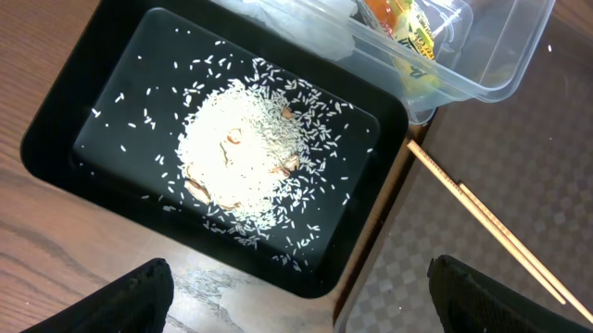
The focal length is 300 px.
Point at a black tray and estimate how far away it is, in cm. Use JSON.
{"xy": [109, 176], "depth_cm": 26.8}
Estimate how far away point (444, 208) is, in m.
0.300
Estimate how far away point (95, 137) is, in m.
0.268
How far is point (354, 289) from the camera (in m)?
0.288
